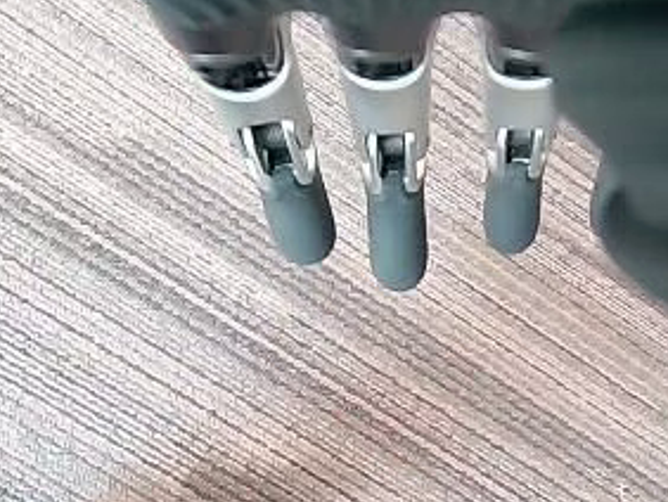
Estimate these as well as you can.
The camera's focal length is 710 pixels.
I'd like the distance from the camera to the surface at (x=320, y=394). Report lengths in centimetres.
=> That's 40.8 centimetres.
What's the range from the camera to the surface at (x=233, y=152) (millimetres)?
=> Its depth is about 460 millimetres.
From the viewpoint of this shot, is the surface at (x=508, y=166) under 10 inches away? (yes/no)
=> yes
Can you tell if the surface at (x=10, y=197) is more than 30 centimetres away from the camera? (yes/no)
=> yes
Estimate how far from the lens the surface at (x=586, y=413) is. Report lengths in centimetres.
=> Close to 43.0 centimetres.
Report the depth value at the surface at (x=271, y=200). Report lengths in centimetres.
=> 16.6 centimetres.
